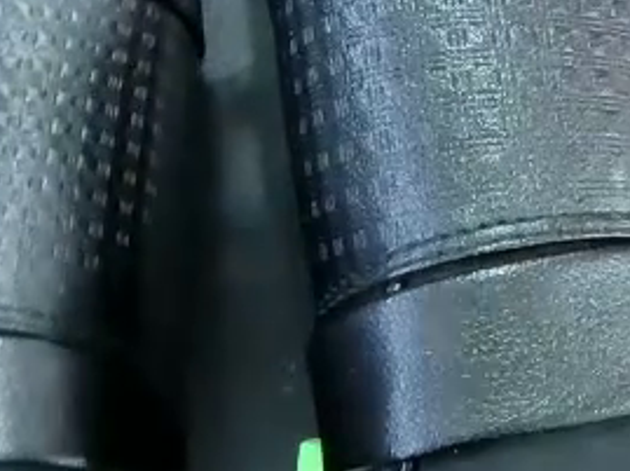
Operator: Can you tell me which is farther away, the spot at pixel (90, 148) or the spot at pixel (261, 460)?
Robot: the spot at pixel (261, 460)
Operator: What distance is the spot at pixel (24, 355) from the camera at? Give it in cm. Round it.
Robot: around 14 cm
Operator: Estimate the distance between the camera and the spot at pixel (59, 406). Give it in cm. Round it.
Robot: around 14 cm
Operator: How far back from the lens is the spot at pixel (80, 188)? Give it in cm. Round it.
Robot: around 15 cm
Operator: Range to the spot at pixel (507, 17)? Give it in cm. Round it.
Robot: around 10 cm
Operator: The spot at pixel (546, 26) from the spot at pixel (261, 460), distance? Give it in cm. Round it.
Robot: around 15 cm
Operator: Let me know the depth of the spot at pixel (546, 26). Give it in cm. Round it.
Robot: around 10 cm
